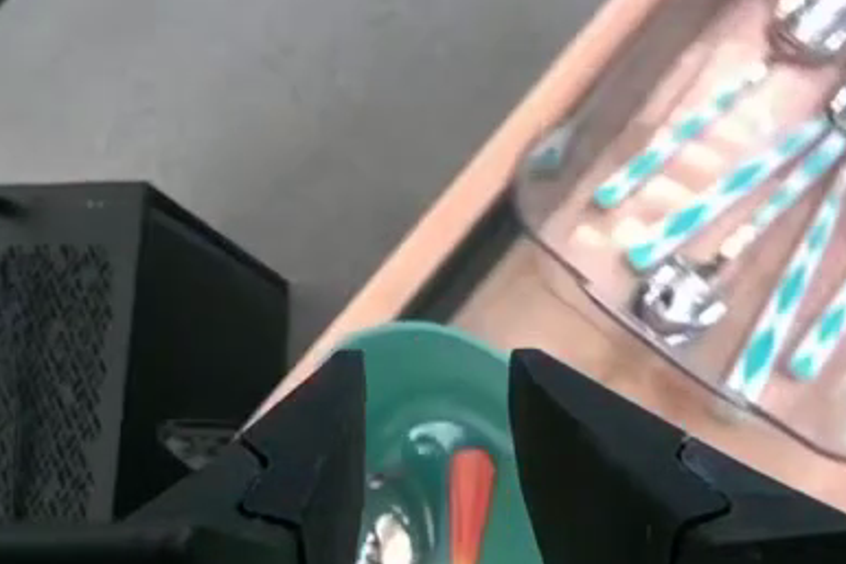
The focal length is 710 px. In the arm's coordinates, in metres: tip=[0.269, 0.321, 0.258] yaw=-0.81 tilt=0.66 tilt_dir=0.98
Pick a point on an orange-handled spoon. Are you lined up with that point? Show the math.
Orange-handled spoon: pixel (470, 464)
Going straight down, the gripper lands at: (483, 444)
Gap right in the picture ≈ -0.007 m
Gap up in the picture ≈ -0.009 m
Picture right, in the arm's axes = (cos(yaw), sin(yaw)) = (cos(-0.81), sin(-0.81)) = (0.689, -0.724)
Picture up, in the arm's axes = (-sin(yaw), cos(yaw)) = (0.724, 0.689)
Move = gap right · picture right + gap up · picture up = -0.007 · (0.689, -0.724) + (-0.009) · (0.724, 0.689) = (-0.011, -0.001) m
New position = tip + move = (0.269, 0.321) + (-0.011, -0.001) = (0.258, 0.320) m
Length of the move = √((-0.011)² + (-0.001)²) = 0.011 m
Lined up (within 0.02 m)? 0.011 < 0.02, so yes
